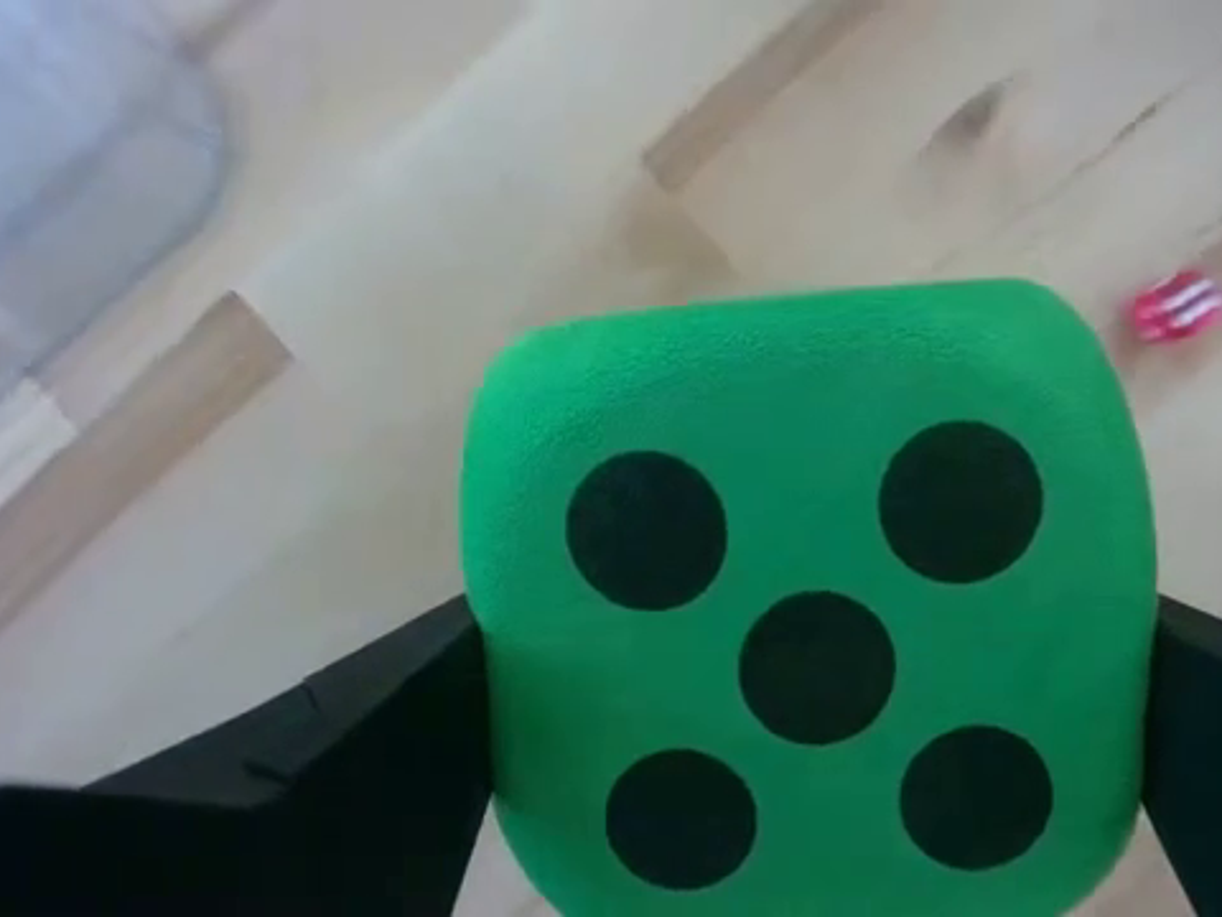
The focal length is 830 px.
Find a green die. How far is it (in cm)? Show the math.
Pixel: (810, 510)
Opposite edges: (484, 633), (1154, 588)
Span in the image = √((1154 - 484)² + (633 - 588)²) = 672 px
Real span ≈ 7.2 cm
Distance from the camera = focal length · real span / span in the image = 830 · 7.2 / 672 = 8.9 cm
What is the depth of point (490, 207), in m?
0.20
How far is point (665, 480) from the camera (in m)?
0.08
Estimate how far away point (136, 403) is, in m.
0.20
